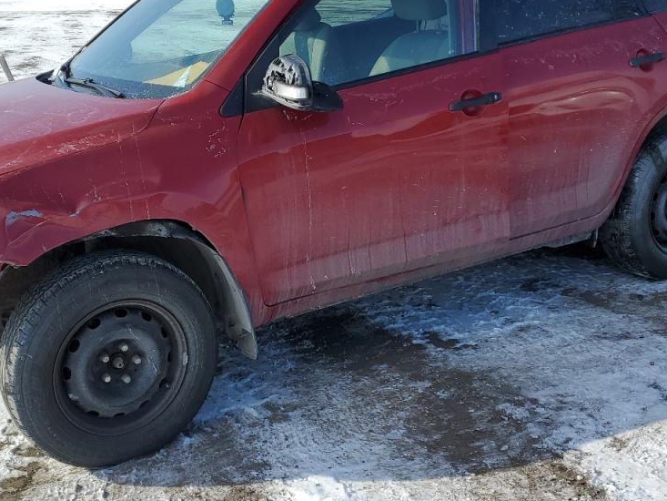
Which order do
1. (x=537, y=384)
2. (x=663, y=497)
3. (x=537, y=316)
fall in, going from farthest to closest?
1. (x=537, y=316)
2. (x=537, y=384)
3. (x=663, y=497)

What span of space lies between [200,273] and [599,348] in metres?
1.80

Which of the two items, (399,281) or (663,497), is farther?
(399,281)

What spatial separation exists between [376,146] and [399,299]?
1330mm

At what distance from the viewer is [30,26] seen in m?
23.7

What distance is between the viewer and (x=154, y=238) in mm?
3125

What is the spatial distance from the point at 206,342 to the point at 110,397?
39 centimetres

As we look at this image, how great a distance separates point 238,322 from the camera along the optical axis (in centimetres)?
321

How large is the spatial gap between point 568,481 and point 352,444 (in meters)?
0.75

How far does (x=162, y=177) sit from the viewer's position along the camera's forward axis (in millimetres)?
2903

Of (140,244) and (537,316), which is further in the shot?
(537,316)

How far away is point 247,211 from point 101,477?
1085 mm

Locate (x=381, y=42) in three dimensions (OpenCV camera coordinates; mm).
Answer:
(200, -864, 3447)

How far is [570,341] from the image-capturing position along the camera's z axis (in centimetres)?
391

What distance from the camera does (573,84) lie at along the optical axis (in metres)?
3.84

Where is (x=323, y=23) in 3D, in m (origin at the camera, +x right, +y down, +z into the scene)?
(-0.04, -0.91, 3.31)

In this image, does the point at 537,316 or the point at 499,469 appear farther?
the point at 537,316

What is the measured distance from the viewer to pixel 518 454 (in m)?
3.09

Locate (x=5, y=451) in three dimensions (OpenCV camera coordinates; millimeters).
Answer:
(-1242, 756, 3171)

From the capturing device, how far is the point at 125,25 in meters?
4.06

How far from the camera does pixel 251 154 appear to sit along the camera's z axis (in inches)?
121

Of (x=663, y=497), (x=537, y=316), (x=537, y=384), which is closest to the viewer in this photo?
(x=663, y=497)

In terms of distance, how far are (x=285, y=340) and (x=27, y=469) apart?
1.36 meters
